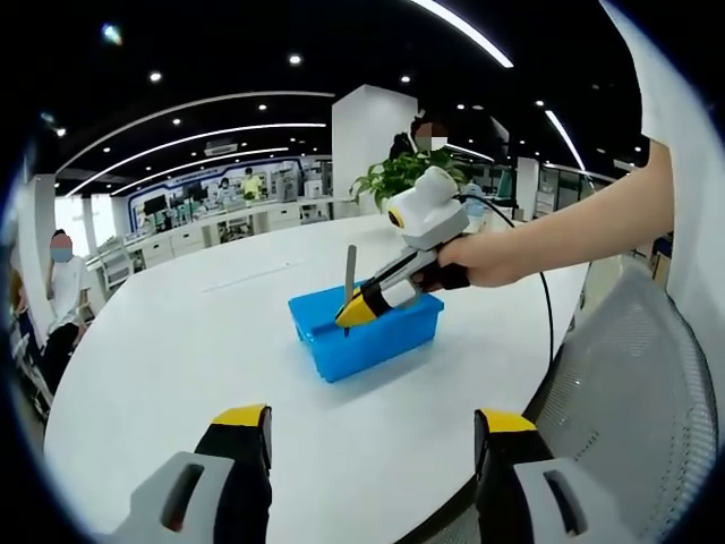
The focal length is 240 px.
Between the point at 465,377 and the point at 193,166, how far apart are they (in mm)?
6068

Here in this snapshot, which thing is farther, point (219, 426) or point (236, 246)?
point (236, 246)

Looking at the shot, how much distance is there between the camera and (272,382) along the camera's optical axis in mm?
234

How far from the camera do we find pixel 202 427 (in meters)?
0.16

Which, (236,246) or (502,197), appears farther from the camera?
(502,197)

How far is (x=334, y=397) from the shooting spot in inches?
8.71

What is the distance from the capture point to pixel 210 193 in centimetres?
391.6

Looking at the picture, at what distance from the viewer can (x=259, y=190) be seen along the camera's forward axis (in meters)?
4.42

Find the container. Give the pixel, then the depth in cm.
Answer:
[390, 341], 25.9 cm

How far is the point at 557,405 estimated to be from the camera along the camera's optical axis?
183 millimetres

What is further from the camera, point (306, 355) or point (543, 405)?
point (306, 355)

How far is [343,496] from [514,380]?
0.21 meters

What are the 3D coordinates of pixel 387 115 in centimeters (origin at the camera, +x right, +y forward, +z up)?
(13.5, 258.6, 245.8)

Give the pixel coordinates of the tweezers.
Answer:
(350, 269)

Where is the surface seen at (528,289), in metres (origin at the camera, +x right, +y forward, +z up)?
(0.324, 0.443, 0.012)

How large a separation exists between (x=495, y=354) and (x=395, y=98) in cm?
362.1

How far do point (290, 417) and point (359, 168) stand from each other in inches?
127.50

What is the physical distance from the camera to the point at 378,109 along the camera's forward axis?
8.181 feet

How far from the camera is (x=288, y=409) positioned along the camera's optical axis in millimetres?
203
